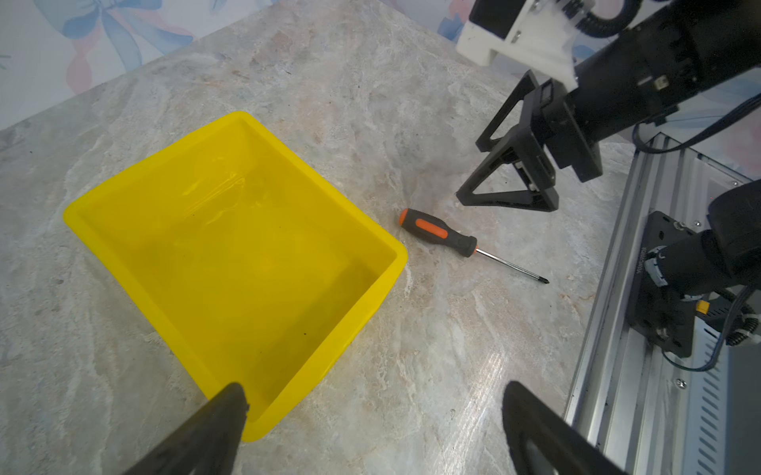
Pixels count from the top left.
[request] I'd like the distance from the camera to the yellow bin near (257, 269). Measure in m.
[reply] Around 0.289 m
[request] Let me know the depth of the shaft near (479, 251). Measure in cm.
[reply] Around 34.1 cm
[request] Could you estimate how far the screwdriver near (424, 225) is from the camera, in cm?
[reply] Around 31.4 cm
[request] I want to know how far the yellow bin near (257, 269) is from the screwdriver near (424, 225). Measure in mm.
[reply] Around 192 mm
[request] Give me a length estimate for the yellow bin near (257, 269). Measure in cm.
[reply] Around 24.5 cm
